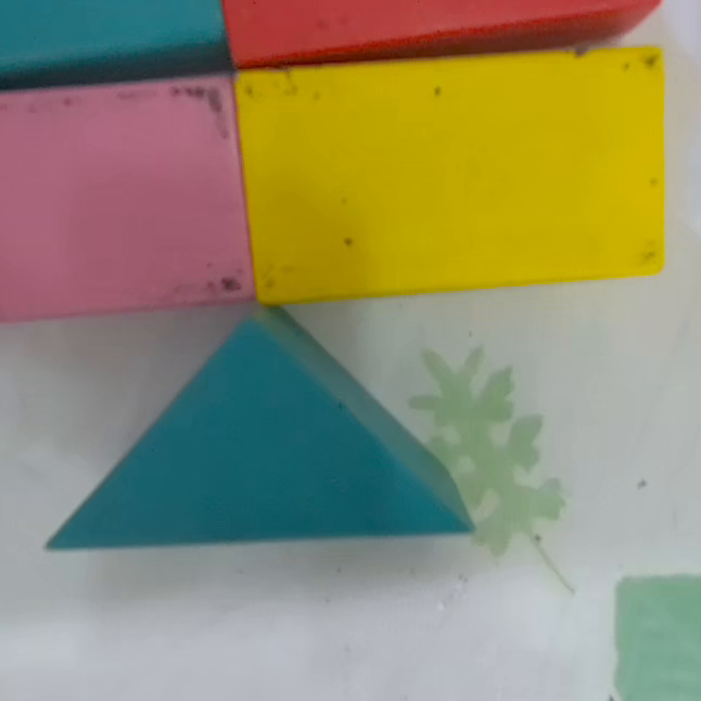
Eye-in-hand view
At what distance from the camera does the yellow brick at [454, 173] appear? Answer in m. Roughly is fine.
0.10 m

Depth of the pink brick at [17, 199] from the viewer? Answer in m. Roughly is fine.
0.10 m

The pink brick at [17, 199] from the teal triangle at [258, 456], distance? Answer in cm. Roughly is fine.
5 cm

